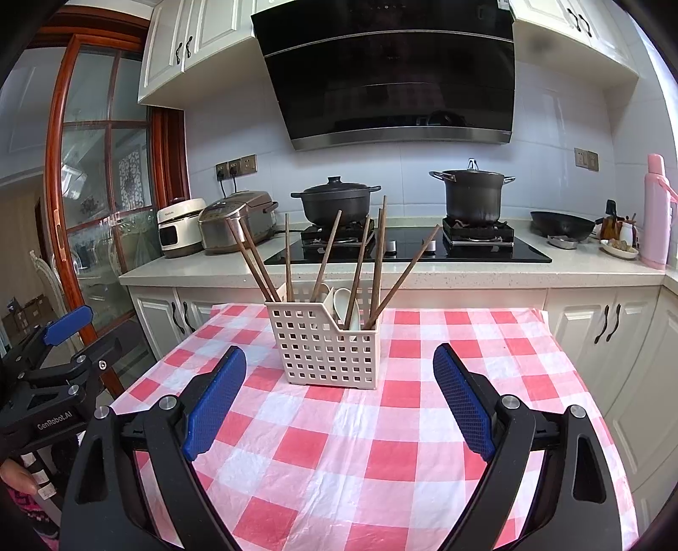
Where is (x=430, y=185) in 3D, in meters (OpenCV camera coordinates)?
(0.382, -0.404, 1.019)

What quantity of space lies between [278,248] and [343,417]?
0.69 meters

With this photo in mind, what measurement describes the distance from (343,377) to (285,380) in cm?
10.4

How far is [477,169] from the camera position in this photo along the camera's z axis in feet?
2.38

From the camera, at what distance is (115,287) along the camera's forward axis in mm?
995

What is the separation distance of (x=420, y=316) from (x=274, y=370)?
0.33 meters

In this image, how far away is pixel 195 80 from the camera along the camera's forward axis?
31.83 inches

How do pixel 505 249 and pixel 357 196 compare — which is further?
pixel 357 196

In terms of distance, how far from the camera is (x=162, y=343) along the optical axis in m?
0.94

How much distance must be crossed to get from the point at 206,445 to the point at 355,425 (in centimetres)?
28.0

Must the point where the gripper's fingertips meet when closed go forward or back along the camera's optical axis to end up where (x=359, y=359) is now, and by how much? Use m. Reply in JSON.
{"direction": "forward", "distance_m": 0.217}

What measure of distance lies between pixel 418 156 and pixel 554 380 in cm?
97.4

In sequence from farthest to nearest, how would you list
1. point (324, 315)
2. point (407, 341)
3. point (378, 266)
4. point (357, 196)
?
1. point (357, 196)
2. point (407, 341)
3. point (378, 266)
4. point (324, 315)

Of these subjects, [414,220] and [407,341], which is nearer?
[407,341]

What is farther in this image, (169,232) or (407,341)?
(169,232)

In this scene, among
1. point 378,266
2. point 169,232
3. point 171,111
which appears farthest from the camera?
point 171,111

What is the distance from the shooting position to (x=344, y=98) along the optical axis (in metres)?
0.80

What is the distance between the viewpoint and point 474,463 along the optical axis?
216mm

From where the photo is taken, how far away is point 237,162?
1.17 m

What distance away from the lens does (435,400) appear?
1.072 feet

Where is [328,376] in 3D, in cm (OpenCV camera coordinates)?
(-1.8, 14.2, 36.9)

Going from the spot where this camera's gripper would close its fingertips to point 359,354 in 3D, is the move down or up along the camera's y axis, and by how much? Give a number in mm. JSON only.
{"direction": "down", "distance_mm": 64}

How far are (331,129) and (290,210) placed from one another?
0.44 metres

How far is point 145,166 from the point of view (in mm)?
1095

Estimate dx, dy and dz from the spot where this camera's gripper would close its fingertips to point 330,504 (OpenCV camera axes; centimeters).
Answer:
(-1.1, 19.6, 6.8)

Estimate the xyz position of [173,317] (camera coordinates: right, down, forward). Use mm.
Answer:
(-613, 137, 814)

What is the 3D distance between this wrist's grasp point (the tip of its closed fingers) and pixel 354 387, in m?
0.28
